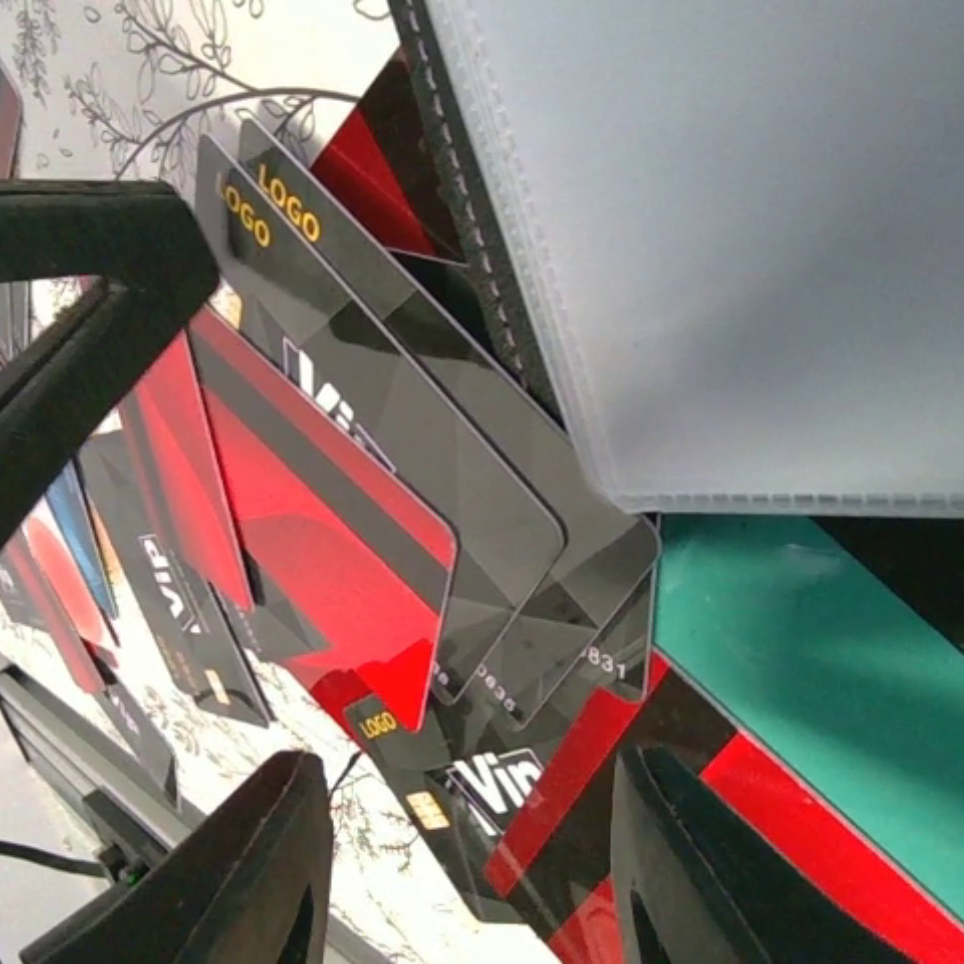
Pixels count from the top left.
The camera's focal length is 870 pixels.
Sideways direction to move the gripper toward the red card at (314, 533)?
Left.

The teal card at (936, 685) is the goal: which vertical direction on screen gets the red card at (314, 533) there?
Down.

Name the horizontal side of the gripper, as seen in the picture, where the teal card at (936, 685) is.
Right.

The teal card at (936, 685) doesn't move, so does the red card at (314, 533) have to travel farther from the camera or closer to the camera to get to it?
Closer.

